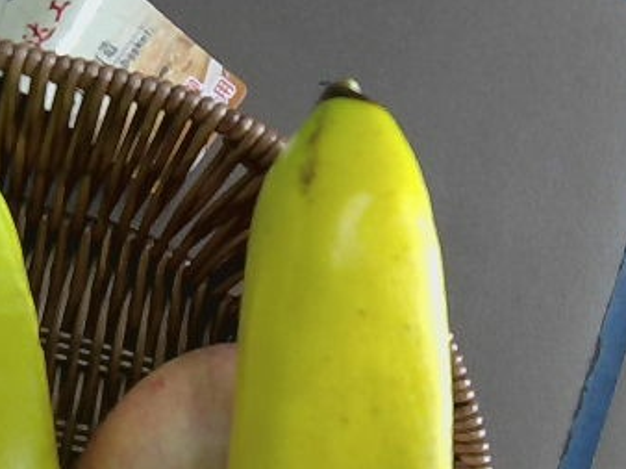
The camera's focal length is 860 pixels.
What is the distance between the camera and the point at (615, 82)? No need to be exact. around 269 millimetres
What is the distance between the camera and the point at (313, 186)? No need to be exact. around 140 millimetres
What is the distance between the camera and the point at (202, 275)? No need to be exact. around 226 millimetres
